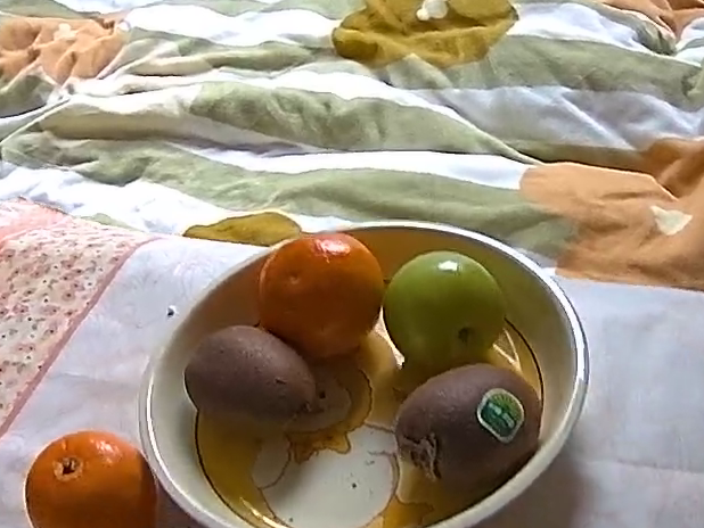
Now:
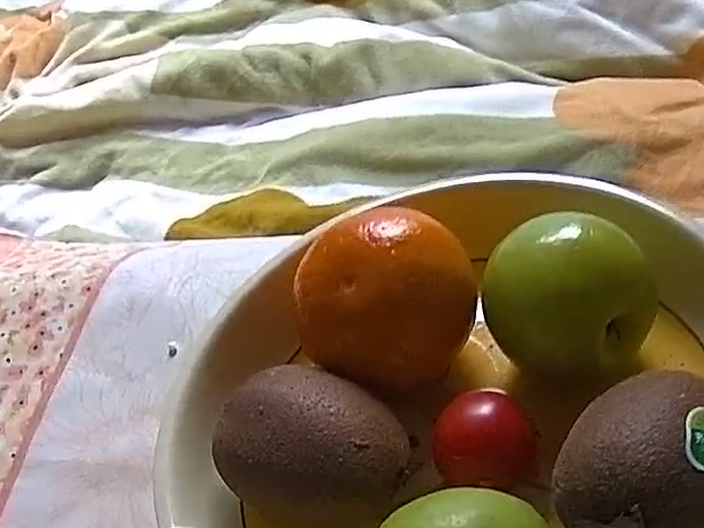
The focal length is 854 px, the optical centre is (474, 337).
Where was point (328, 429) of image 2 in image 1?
[262, 368]
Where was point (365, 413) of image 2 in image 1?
[288, 362]
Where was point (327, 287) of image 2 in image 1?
[280, 277]
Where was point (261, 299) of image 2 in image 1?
[236, 283]
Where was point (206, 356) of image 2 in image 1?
[192, 317]
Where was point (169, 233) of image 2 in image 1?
[185, 233]
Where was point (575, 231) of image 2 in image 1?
[453, 266]
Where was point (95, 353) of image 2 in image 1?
[113, 305]
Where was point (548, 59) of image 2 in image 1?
[529, 139]
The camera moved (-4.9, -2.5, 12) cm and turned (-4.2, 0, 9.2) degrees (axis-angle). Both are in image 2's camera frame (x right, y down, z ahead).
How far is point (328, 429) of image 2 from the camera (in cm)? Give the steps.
In image 1: (262, 368)
Lens distortion: small
Without the rotation = (262, 368) rotated by (4.2, 0, -9.2) degrees = (265, 339)
Shift in y = 339 − 429 = -90 px
Pixels from centre = 339 − 337 = 2 px
Depth = (focal length × move down − pixels from centre × move ahead) ÷ shift = (854 × (-2.5) − 2 × 12) ÷ (-90) = (-2135 − 24) ÷ (-90) = -2159 ÷ (-90) = 24.0 cm
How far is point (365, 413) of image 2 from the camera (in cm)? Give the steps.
In image 1: (288, 362)
Lens distortion: small
Without the rotation = (288, 362) rotated by (4.2, 0, -9.2) degrees = (290, 329)
Shift in y = 329 − 413 = -84 px
Pixels from centre = 329 − 337 = -8 px
Depth = (focal length × move down − pixels from centre × move ahead) ÷ shift = (854 × (-2.5) − (-8) × 12) ÷ (-84) = (-2135 − (-96)) ÷ (-84) = -2039 ÷ (-84) = 24.3 cm
